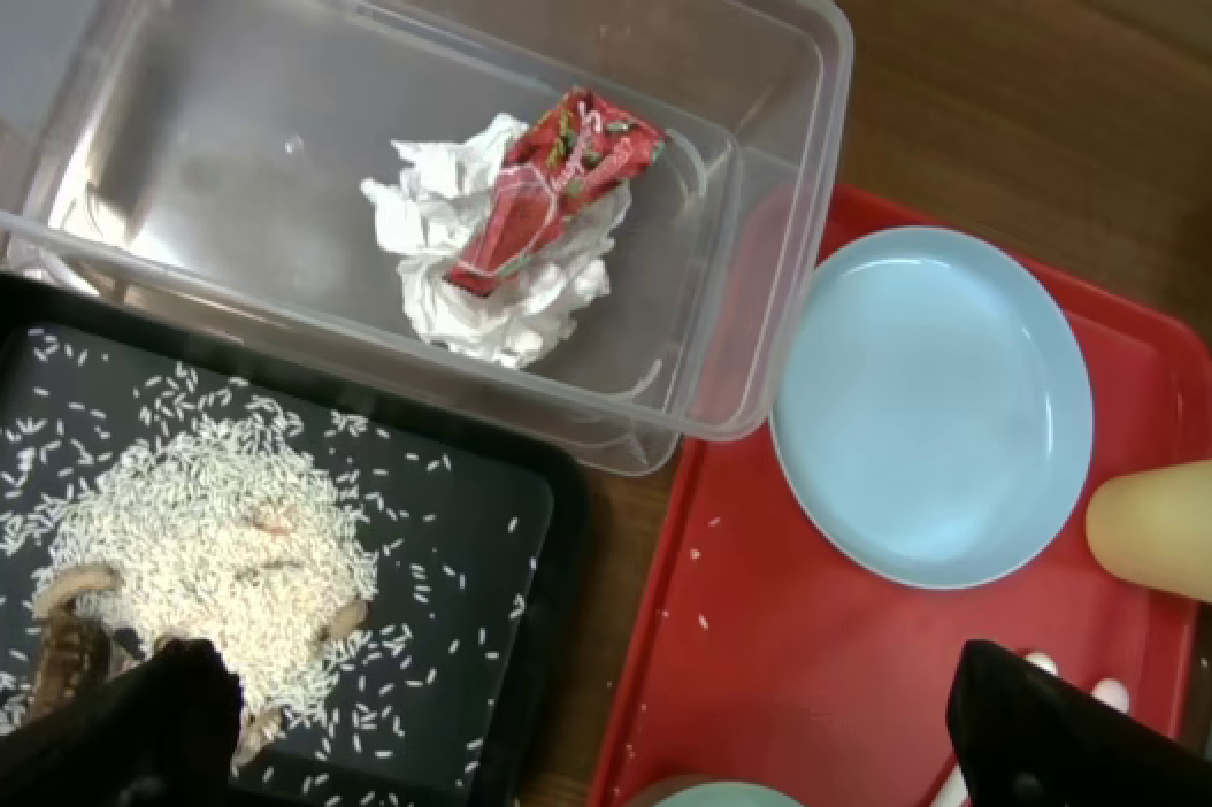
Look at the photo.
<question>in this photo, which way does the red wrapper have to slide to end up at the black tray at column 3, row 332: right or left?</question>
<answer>left</answer>
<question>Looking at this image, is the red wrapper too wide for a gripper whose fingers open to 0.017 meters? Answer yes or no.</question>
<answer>Yes.</answer>
